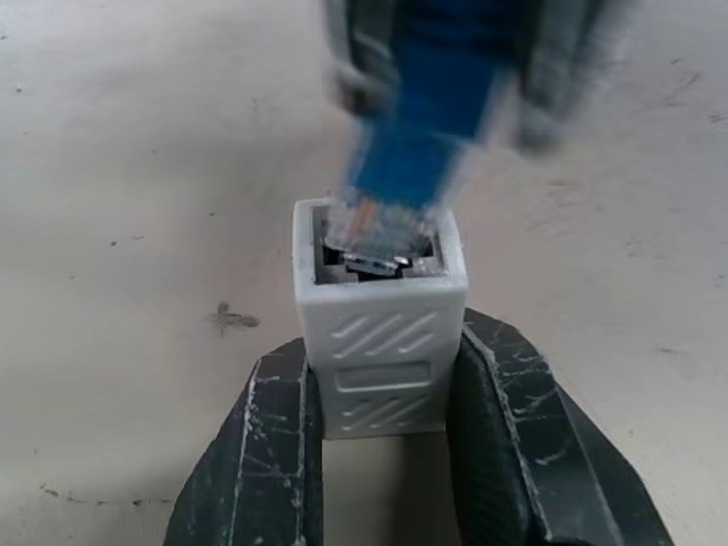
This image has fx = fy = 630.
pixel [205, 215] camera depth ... 0.122 m
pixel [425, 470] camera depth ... 0.089 m
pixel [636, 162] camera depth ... 0.132 m
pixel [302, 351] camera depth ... 0.085 m
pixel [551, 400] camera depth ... 0.072 m
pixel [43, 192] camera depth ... 0.126 m
